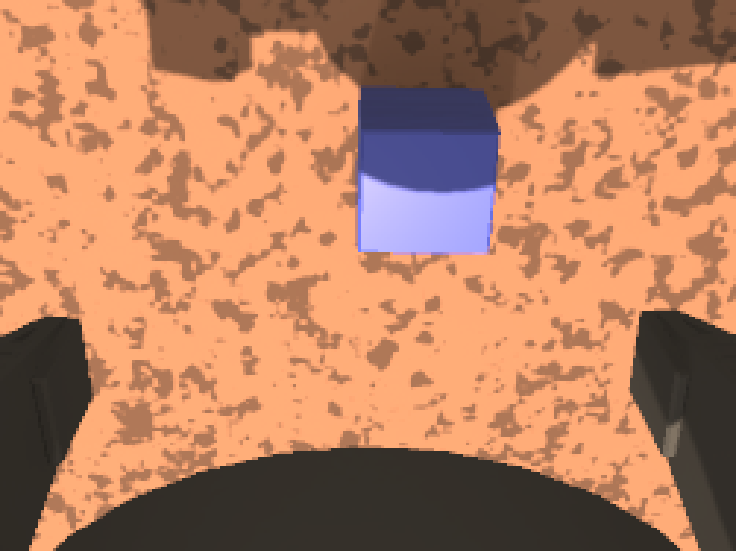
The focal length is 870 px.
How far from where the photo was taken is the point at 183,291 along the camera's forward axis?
0.734ft

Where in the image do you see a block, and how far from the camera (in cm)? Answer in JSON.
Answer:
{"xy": [426, 171], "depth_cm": 17.7}

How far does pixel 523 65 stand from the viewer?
0.196 metres

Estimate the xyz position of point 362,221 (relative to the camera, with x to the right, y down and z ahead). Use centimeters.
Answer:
(-0.1, -1.2, 18.3)

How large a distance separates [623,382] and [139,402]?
13.3cm

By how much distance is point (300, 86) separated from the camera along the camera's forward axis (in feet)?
0.646

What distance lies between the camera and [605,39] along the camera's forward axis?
0.193m

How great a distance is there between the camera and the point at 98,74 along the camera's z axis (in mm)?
195

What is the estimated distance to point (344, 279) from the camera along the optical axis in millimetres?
223

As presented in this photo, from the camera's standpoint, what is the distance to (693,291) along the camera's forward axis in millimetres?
227

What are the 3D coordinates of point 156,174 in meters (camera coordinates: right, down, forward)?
(-0.051, -0.024, 0.207)

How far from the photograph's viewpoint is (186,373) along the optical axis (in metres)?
0.237

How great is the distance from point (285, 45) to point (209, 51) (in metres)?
0.017
